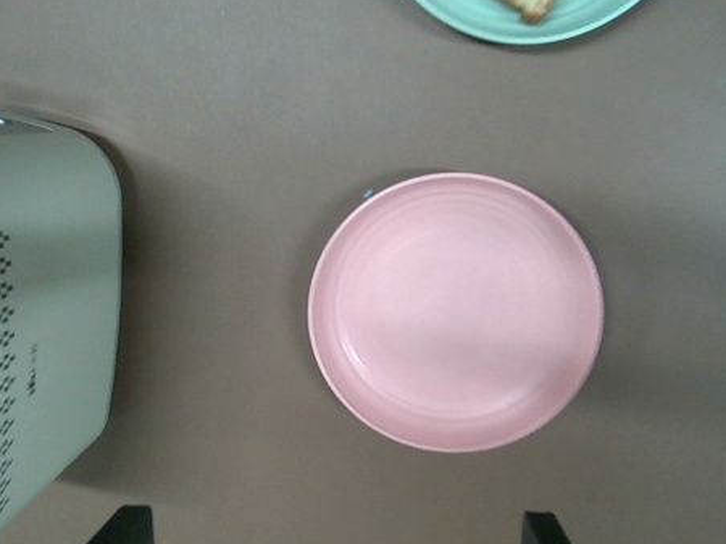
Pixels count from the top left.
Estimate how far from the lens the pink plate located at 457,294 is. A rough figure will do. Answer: Estimated at 44 centimetres.
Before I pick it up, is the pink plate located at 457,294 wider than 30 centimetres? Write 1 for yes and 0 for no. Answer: 0
